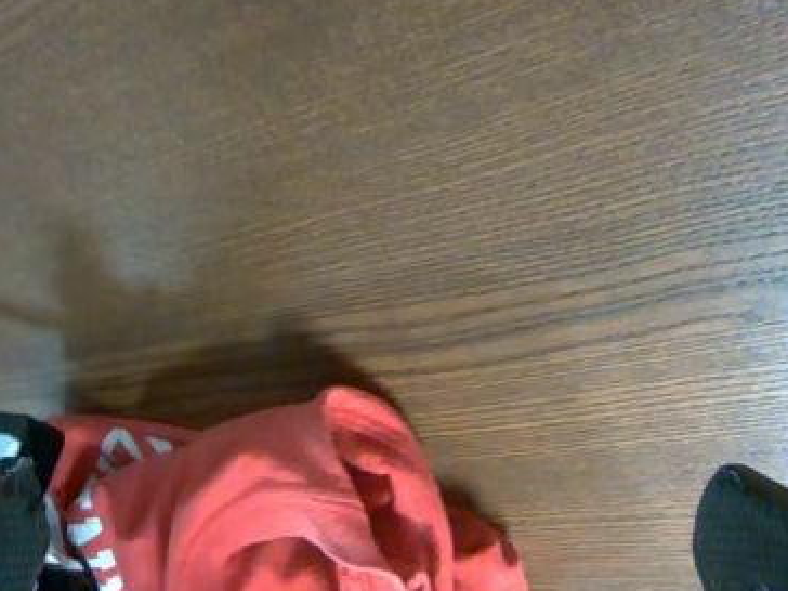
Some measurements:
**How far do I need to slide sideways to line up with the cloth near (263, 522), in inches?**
Left by 1.5 in.

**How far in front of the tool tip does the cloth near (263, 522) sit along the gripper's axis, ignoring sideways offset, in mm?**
105 mm.

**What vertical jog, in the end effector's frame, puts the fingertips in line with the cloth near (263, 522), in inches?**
Down by 4.5 in.

